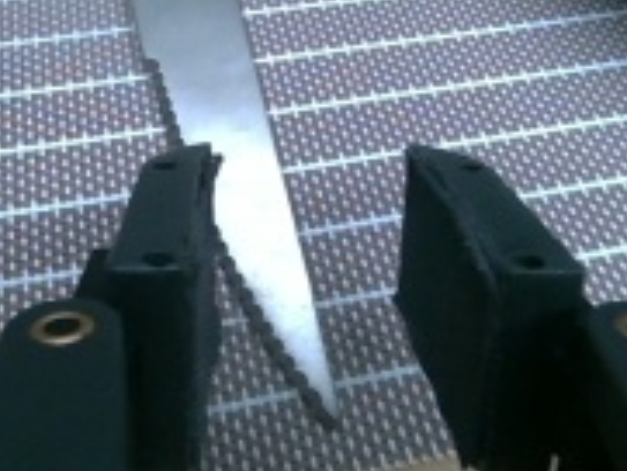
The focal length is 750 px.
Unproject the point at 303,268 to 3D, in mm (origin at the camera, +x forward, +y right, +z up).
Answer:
(123, -2, -5)

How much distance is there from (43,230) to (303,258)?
4.3 centimetres

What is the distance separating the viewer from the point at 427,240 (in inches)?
3.54

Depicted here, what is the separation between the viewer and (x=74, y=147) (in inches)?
5.07

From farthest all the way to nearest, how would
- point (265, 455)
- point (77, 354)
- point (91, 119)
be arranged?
1. point (91, 119)
2. point (265, 455)
3. point (77, 354)

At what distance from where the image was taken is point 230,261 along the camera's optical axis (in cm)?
12.2

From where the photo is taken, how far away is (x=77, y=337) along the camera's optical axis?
2.66 inches

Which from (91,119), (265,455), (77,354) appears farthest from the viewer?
(91,119)

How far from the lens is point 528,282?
0.073m

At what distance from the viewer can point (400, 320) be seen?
12.1cm

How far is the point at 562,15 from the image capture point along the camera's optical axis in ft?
0.514

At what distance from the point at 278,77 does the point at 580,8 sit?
0.066 meters

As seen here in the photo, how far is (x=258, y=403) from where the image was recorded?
0.112m

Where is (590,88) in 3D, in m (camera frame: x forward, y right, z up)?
(0.148, 0.053, 0.028)

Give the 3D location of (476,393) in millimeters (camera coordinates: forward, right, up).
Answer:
(77, 16, -15)

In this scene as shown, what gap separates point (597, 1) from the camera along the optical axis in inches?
6.28

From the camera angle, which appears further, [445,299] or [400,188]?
[400,188]

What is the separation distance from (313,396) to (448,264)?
0.039 metres

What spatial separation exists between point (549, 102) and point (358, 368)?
65mm

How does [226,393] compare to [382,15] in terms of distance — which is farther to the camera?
[382,15]

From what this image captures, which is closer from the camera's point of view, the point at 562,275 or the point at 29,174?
the point at 562,275

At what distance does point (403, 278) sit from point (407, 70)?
0.053 m

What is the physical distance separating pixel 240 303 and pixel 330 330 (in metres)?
0.015
